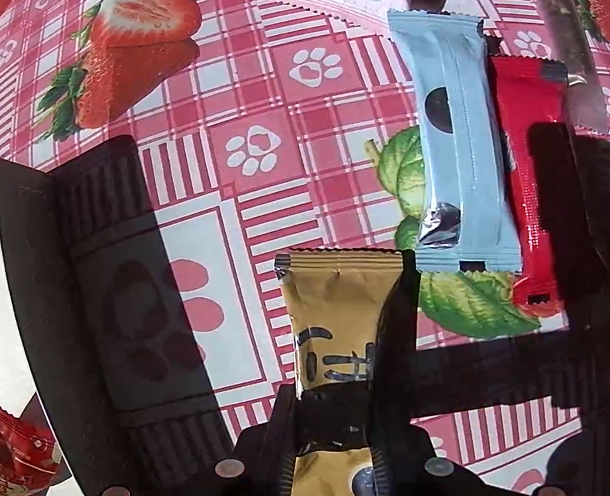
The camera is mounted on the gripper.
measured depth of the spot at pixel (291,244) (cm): 12
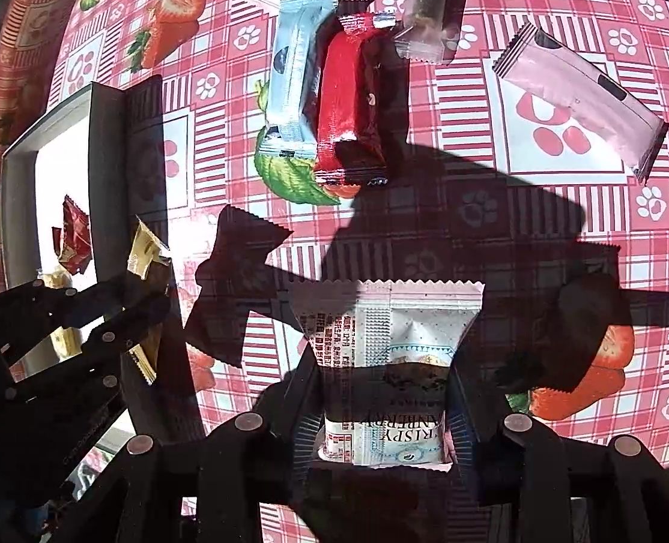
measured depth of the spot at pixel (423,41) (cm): 16
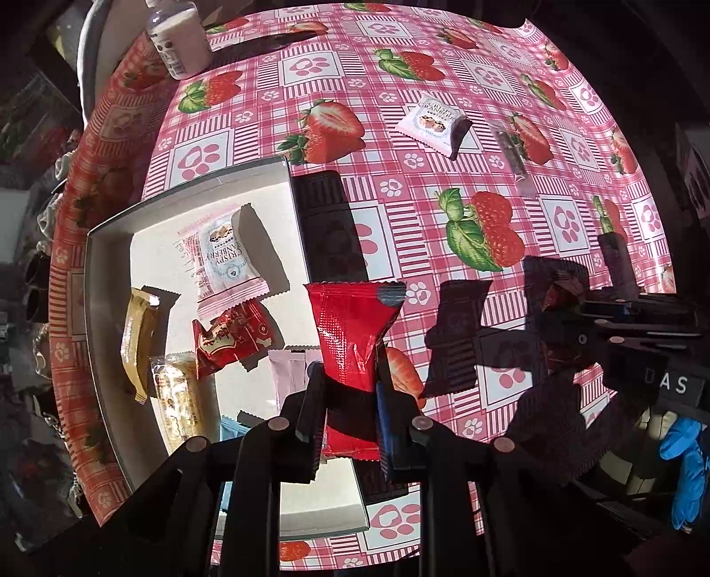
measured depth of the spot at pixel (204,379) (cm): 19
